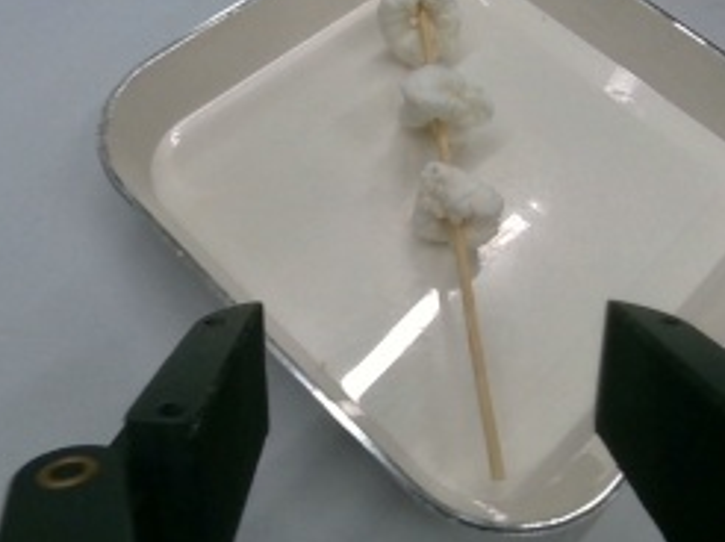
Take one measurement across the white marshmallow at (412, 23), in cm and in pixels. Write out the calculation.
True size ≈ 2.4 cm
Endpoints: (385, 37), (456, 2)
Size in the image = √((456 - 385)² + (37 - 2)²) = 79 px
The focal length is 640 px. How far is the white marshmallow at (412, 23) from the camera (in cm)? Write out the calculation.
Depth = focal length × true size / size in the image = 640 × 2.4 / 79 = 19.4 cm
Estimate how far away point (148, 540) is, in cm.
7.2
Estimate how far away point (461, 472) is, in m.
0.142
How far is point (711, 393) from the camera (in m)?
0.074
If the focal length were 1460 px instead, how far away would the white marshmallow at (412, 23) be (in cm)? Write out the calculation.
Depth = focal length × true size / size in the image = 1460 × 2.4 / 79 = 44.4 cm
